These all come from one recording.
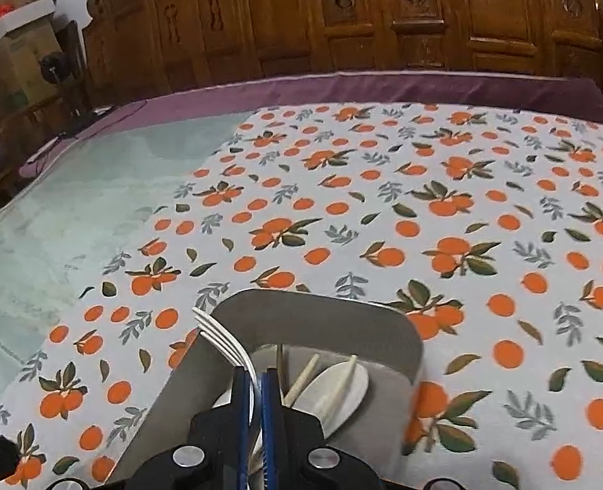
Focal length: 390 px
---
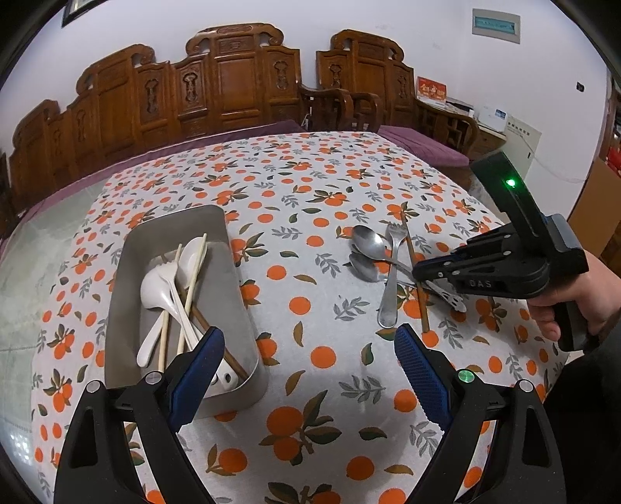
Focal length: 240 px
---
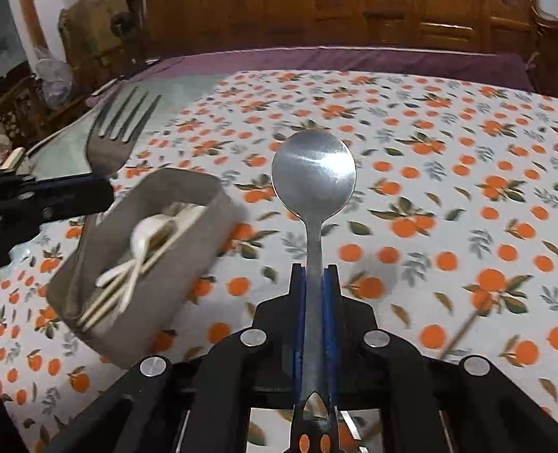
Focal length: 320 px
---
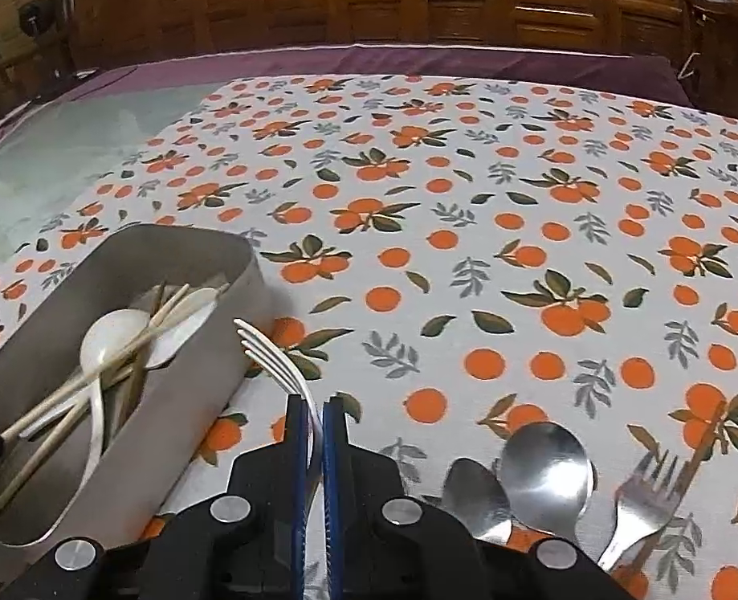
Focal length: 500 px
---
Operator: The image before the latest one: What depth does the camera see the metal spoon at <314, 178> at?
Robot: 155 mm
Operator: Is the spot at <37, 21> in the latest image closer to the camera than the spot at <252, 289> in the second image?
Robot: no
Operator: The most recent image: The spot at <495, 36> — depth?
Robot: 1059 mm
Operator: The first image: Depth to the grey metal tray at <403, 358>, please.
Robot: 206 mm
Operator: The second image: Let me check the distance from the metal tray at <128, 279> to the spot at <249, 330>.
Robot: 141 mm
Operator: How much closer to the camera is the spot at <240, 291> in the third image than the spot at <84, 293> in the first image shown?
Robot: 63 mm
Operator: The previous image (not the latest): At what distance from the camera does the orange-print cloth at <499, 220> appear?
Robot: 265 mm
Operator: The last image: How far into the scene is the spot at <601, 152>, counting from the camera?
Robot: 413 mm
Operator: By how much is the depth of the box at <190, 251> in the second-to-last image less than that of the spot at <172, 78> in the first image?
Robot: 1154 mm
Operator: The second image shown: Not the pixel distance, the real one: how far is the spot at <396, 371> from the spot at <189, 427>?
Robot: 180 mm
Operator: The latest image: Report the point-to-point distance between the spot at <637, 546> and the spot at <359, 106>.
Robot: 512 mm
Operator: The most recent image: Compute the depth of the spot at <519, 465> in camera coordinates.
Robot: 196 mm
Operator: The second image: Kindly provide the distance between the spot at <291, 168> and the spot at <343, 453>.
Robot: 456 mm
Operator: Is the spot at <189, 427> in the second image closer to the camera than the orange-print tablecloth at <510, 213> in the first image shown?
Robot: yes
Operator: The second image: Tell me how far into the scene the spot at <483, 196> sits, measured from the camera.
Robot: 1373 mm
